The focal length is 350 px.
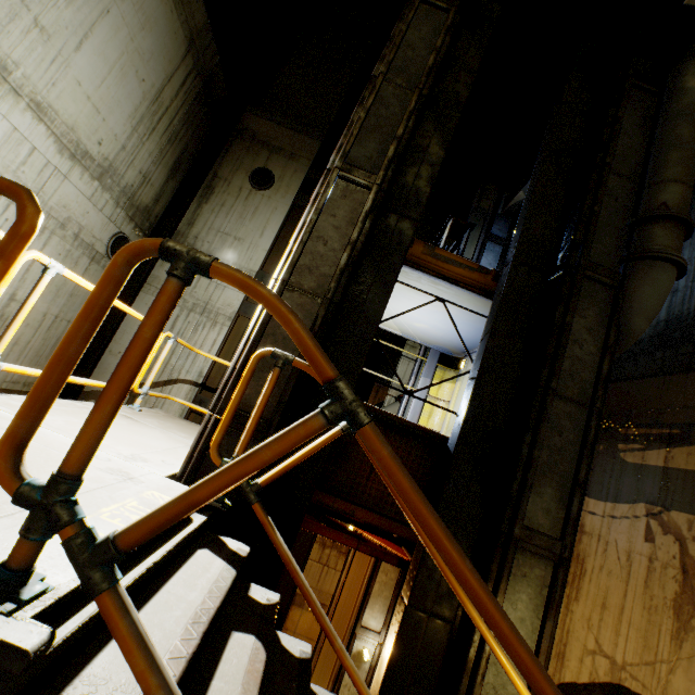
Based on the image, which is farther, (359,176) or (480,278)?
(480,278)

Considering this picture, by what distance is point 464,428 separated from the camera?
3.83m

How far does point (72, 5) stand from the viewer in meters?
6.16

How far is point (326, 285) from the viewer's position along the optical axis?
3.73 metres

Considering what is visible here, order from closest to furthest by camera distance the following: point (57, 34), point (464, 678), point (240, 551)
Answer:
point (240, 551) < point (464, 678) < point (57, 34)

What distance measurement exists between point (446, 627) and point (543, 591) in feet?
3.23

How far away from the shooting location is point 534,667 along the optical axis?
1201 millimetres

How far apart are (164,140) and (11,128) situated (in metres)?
4.08

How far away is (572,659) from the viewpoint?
512 centimetres

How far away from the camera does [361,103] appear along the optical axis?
4.29 m

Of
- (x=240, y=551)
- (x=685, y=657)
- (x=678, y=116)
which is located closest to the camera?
(x=240, y=551)

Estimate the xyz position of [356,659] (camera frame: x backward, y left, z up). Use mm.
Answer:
(-6492, -172, -5833)

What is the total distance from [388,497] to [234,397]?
2147mm

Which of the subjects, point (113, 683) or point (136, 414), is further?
point (136, 414)

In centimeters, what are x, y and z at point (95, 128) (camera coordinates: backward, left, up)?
(-747, 543, 470)

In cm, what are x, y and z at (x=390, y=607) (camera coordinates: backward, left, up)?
(-667, -82, -499)

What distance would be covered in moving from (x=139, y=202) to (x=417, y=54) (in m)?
8.31

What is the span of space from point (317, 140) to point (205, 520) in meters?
12.5

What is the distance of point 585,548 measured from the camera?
5.63 m

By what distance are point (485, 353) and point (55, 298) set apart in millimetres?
9501

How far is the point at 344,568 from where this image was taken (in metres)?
6.59

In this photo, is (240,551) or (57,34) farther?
(57,34)

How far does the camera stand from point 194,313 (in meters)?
10.3
